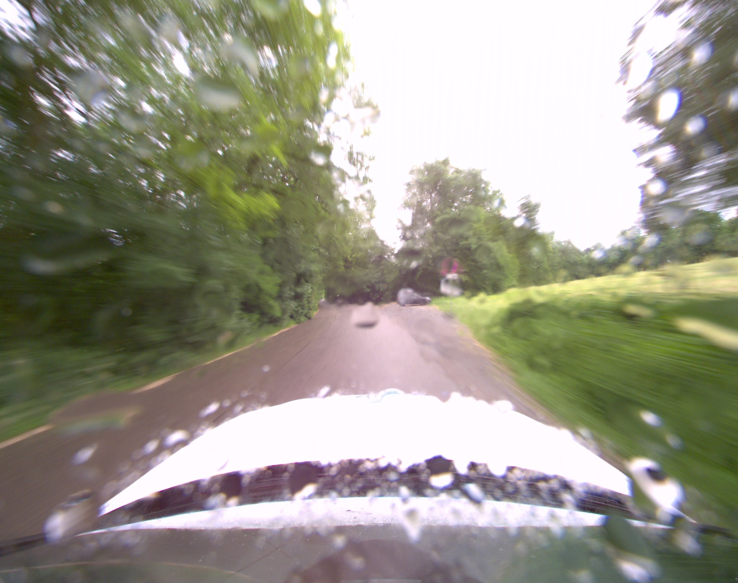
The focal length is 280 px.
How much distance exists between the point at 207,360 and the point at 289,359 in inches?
92.9

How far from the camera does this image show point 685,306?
22.3 ft

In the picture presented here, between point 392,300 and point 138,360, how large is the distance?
3736cm

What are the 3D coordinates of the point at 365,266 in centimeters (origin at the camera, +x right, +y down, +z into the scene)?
(-153, -397, 4831)

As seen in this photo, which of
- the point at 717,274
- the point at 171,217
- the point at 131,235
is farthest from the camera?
the point at 717,274

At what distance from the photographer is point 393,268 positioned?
43.3 meters

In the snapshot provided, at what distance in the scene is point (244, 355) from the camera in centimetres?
809

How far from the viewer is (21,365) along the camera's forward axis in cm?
403

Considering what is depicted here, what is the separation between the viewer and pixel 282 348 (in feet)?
28.3

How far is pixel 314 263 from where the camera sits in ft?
66.6

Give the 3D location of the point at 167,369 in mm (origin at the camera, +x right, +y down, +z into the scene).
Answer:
(-4414, 1685, 5897)

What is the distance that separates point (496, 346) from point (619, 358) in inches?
157

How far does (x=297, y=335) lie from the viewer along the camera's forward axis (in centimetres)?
1172

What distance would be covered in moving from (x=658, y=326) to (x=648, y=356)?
306 centimetres

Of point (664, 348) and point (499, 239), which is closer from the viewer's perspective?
point (664, 348)

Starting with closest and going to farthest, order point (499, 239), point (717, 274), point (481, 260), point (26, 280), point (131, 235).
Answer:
point (26, 280) → point (131, 235) → point (499, 239) → point (717, 274) → point (481, 260)

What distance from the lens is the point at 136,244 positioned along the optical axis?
18.8 ft

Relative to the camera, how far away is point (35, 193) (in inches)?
171

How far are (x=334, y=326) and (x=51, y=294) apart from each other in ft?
31.1

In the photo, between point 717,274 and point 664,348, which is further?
point 717,274

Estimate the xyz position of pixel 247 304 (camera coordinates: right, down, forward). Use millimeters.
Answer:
(-6441, 737, 14086)

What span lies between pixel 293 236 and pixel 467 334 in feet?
37.8

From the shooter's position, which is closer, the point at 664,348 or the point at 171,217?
the point at 664,348
